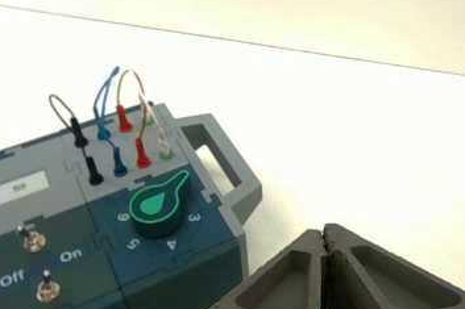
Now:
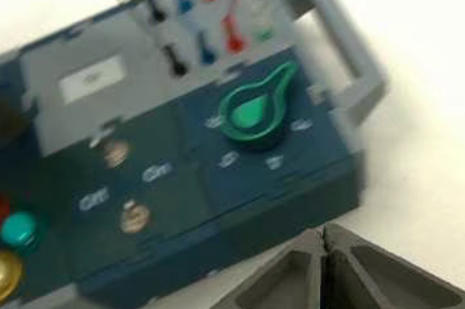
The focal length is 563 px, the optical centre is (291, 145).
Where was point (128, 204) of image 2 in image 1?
[43, 280]
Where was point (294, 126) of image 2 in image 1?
[189, 218]
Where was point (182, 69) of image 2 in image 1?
[98, 179]
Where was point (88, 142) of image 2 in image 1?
[11, 235]
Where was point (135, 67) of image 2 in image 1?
[58, 179]
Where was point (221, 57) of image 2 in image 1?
[132, 171]
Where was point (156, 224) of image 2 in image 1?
[66, 295]
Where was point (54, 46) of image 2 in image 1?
out of view
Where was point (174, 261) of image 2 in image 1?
out of view
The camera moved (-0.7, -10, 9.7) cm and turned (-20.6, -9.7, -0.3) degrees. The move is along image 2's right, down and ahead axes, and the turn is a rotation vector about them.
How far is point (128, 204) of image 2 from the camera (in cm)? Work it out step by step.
In image 1: (43, 280)
Lens distortion: small
Corrected for the turn = (43, 280) rotated by (20.6, 9.7, 0.3) degrees = (154, 72)
Parallax in y = 72 − 204 = -132 px
Pixels from centre = 72 − 145 = -73 px
Depth = (focal length × move down − pixels from centre × move ahead) / parallax = (563 × (-10) − (-73) × 9.7) / (-132) = (-5630 − (-708.1)) / (-132) = -4921.9 / (-132) = 37.3 cm
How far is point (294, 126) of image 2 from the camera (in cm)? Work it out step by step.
In image 1: (189, 218)
Lens distortion: small
Corrected for the turn = (189, 218) rotated by (20.6, 9.7, 0.3) degrees = (286, 13)
Parallax in y = 13 − 126 = -113 px
Pixels from centre = 13 − 145 = -132 px
Depth = (focal length × move down − pixels from centre × move ahead) / parallax = (563 × (-10) − (-132) × 9.7) / (-113) = (-5630 − (-1280.4)) / (-113) = -4349.6 / (-113) = 38.5 cm
